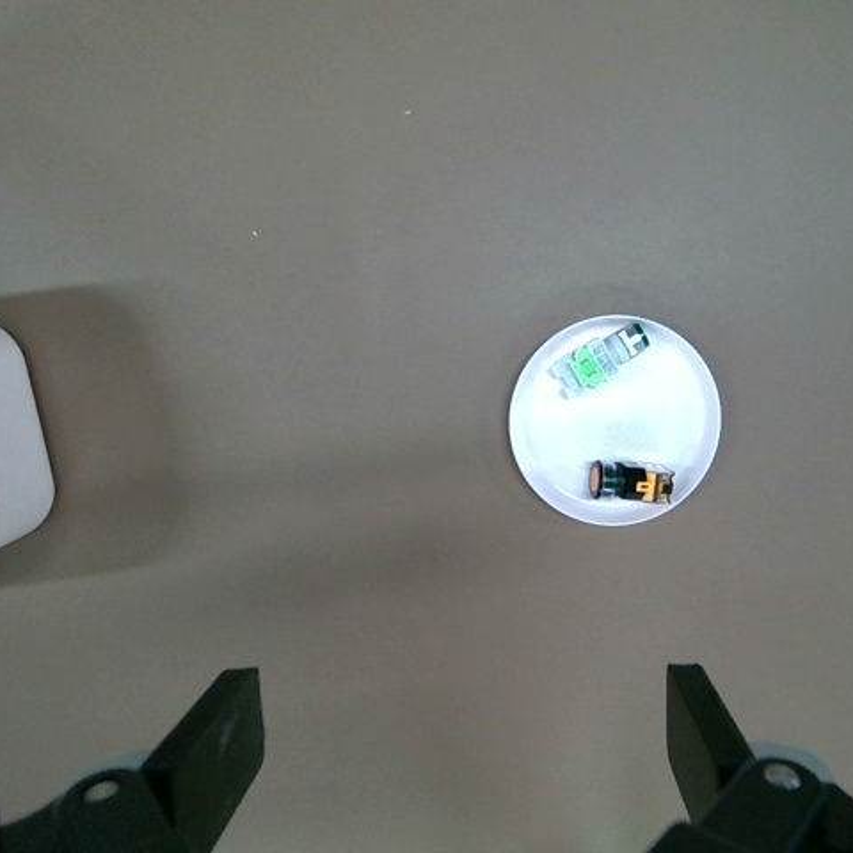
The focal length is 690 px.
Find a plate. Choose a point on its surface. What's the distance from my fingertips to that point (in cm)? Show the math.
Where the fingertips would meet: pixel (463, 679), depth ≈ 16.4 cm
Plate: pixel (656, 413), depth ≈ 61.3 cm
Forward = object depth - fingertip depth = 61.3 - 16.4 = 44.9 cm
Right of the fingertips ≈ 14.2 cm
Down from the fingertips ≈ -7.4 cm
Distance = √(forward² + right² + down²) = √(44.9² + 14.2² + (-7.4)²) = 47.7 cm
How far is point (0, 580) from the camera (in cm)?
63.3
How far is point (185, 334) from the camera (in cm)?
60.6
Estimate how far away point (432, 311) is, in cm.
60.4
